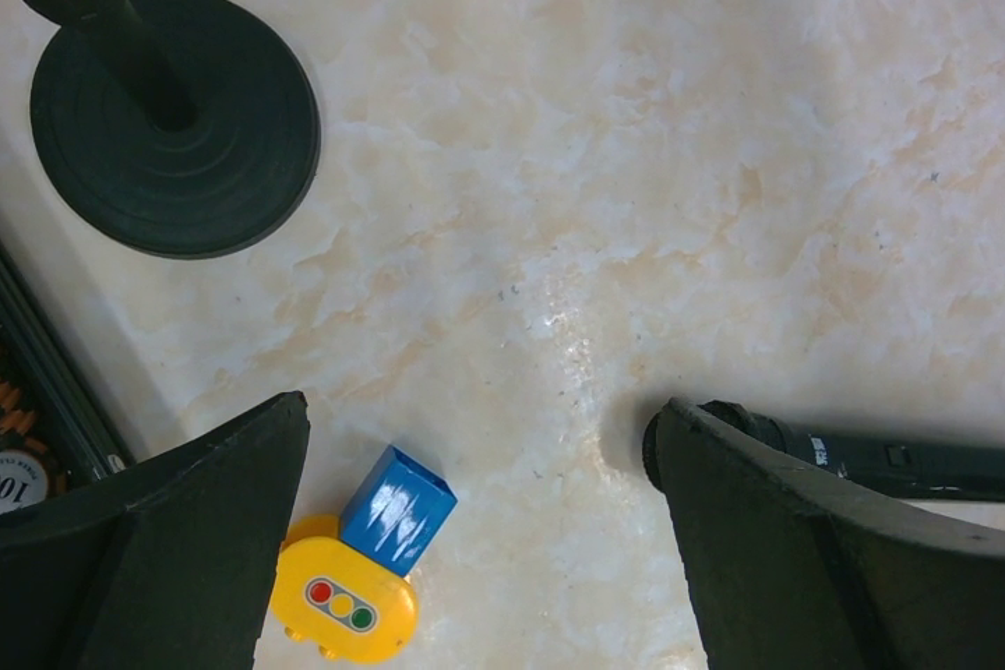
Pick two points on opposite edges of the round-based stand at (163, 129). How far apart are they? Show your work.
Physical span ≈ 10.7 cm
Endpoints: (32, 129), (318, 129)
Span in the image = 318 - 32 = 286 px
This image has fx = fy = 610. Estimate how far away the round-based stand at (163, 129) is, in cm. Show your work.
Depth = focal length * physical span / span in the image = 610 * 10.7 / 286 = 22.8 cm
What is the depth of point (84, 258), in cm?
24.6
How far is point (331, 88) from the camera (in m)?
0.267
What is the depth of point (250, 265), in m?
0.260
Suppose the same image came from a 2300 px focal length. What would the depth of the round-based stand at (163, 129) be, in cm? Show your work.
Depth = focal length * physical span / span in the image = 2300 * 10.7 / 286 = 86.0 cm
